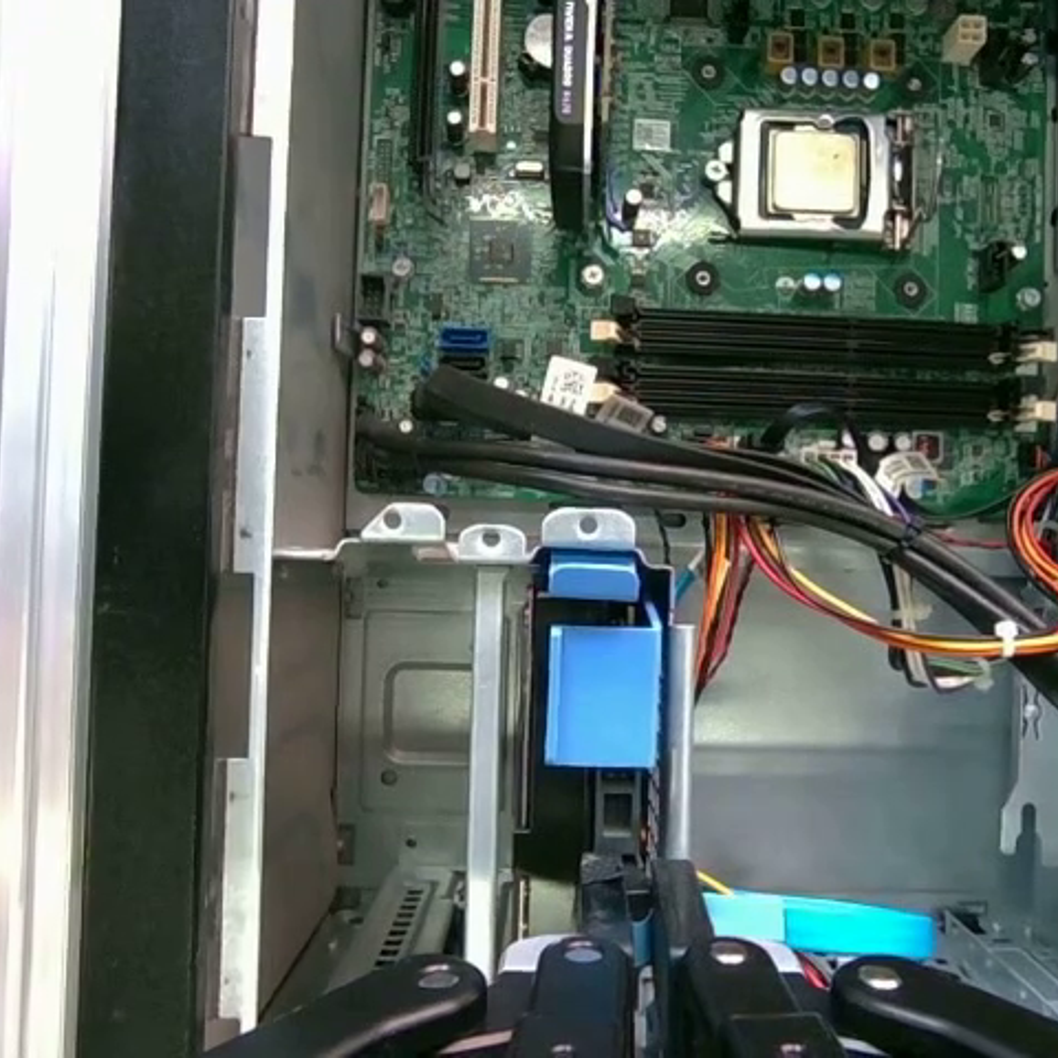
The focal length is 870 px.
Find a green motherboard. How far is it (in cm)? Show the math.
Pixel: (463, 247)
Endpoints: (362, 208), (1045, 208)
Apparent size = 1045 − 362 = 683 px
True size ≈ 24.6 cm
Depth = focal length × true size / apparent size = 870 × 24.6 / 683 = 31.3 cm
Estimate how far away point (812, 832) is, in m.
0.32
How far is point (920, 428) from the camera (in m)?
0.31
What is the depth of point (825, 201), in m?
0.31
